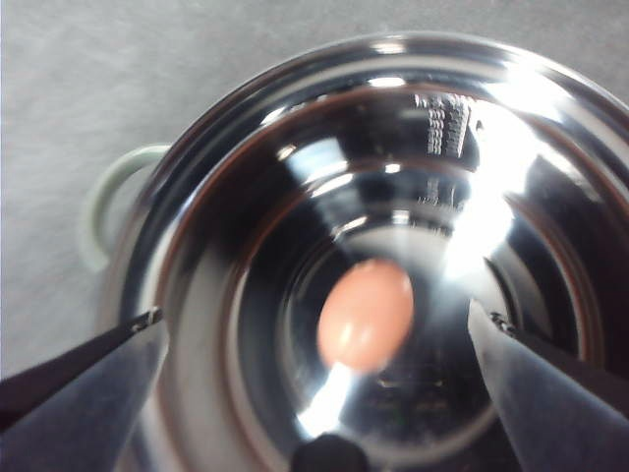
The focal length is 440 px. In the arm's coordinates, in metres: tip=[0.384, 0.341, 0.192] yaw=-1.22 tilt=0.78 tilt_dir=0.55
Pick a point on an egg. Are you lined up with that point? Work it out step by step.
Egg: pixel (366, 313)
Going straight down, the gripper lands at: (355, 356)
Error right in the picture ≈ 0.006 m
Error up in the picture ≈ 0.019 m
Picture right, in the arm's axes = (cos(yaw), sin(yaw)) = (cos(-1.22), sin(-1.22)) = (0.344, -0.939)
Picture up, in the arm's axes = (-sin(yaw), cos(yaw)) = (0.939, 0.344)
Move = error right × picture right + error up × picture up = 0.006 × (0.344, -0.939) + 0.019 × (0.939, 0.344) = (0.020, 0.001) m
Goal = tip + move = (0.384, 0.341) + (0.020, 0.001) = (0.404, 0.342) m
Distance to move = √(0.020² + 0.001²) = 0.02002 m
Lined up (within 0.02 m)? 0.02002 ≥ 0.02, so no
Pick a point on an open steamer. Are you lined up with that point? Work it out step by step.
Open steamer: pixel (324, 247)
Going straight down, the gripper lands at: (355, 356)
Error right in the picture ≈ -0.022 m
Error up in the picture ≈ 0.069 m
Picture right, in the arm's axes = (cos(yaw), sin(yaw)) = (cos(-1.22), sin(-1.22)) = (0.344, -0.939)
Picture up, in the arm's axes = (-sin(yaw), cos(yaw)) = (0.939, 0.344)
Move = error right × picture right + error up × picture up = -0.022 × (0.344, -0.939) + 0.069 × (0.939, 0.344) = (0.057, 0.044) m
Goal = tip + move = (0.384, 0.341) + (0.057, 0.044) = (0.441, 0.385) m
Distance to move = √(0.057² + 0.044²) = 0.072 m
Lined up (within 0.02 m)? 0.072 ≥ 0.02, so no
